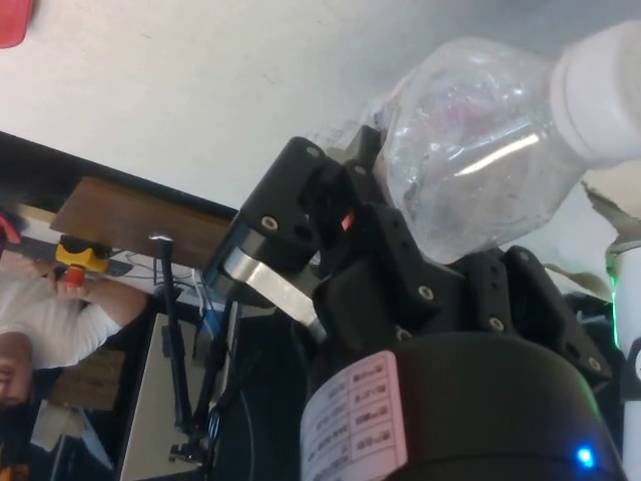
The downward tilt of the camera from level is 16°.
